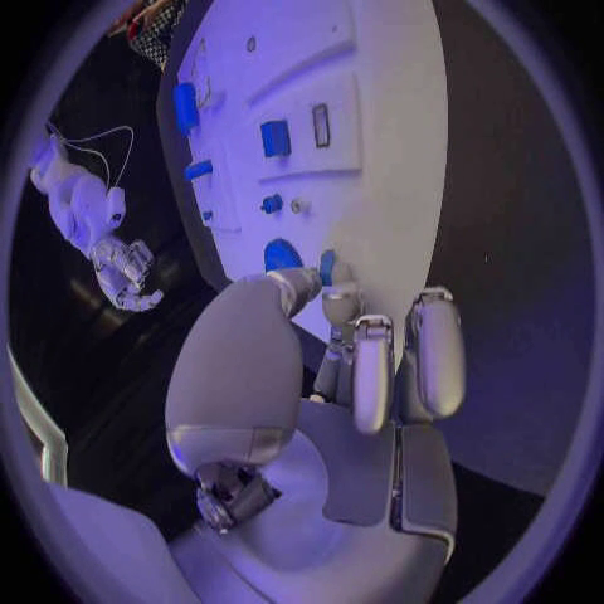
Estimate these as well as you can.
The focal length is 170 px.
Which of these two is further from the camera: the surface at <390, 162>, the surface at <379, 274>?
the surface at <379, 274>

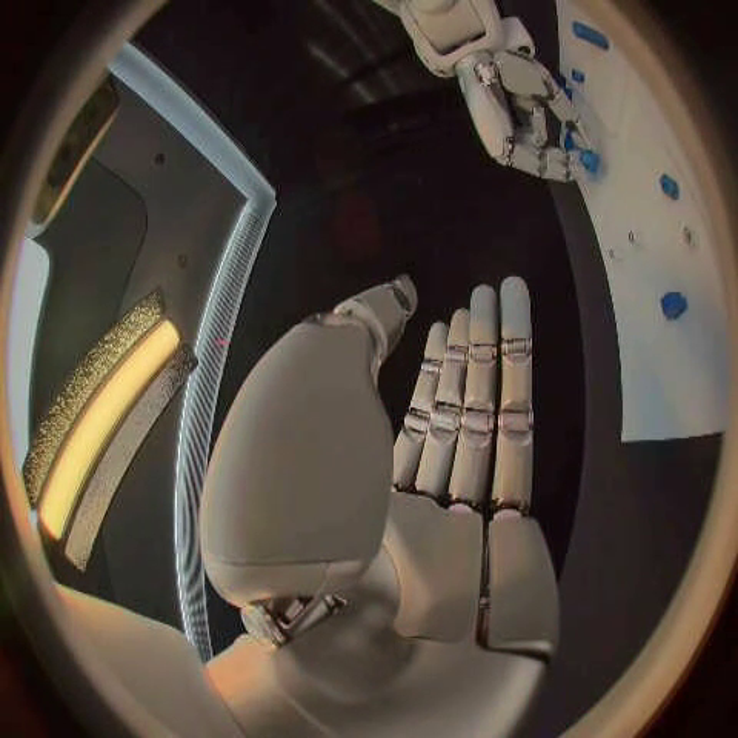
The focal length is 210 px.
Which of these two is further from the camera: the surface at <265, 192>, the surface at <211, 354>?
the surface at <265, 192>

